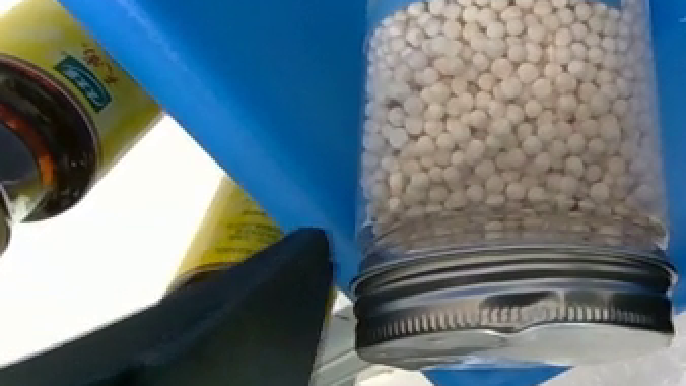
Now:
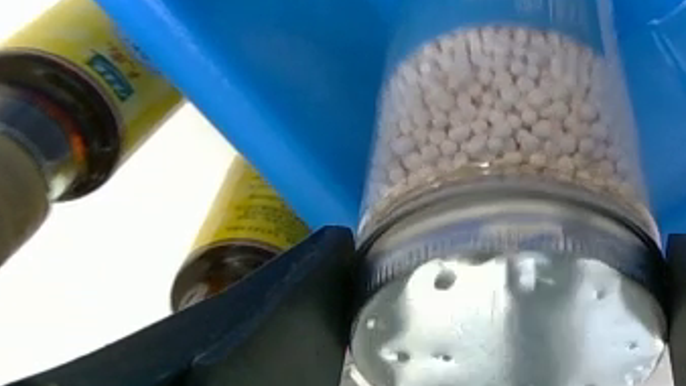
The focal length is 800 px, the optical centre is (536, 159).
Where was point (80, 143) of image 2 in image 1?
[47, 159]
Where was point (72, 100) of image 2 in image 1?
[37, 111]
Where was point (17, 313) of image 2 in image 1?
[5, 317]
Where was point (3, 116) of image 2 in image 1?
out of view
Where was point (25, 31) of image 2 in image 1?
out of view
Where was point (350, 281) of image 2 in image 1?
on the gripper
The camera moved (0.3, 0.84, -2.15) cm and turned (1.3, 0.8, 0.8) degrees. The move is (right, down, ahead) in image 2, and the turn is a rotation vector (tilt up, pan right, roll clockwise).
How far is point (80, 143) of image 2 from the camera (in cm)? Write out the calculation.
Match in image 1: (47, 159)
Lens distortion: small
With the camera's turn undone = (47, 159) rotated by (-1.3, -0.8, -0.8) degrees = (32, 184)
Disparity in x = 32 − 80 = -48 px
Pixels from centre = 32 − 536 = -504 px
Depth = (focal length × move right − pixels from centre × move ahead) ÷ disparity = (800 × 0.3 − (-504) × (-2.15)) ÷ (-48) = (240 − 1083.6) ÷ (-48) = -843.6 ÷ (-48) = 17.6 cm
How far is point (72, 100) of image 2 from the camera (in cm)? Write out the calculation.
Match in image 1: (37, 111)
Lens distortion: too large to triangulate
Estimated depth ≈ 17.1 cm
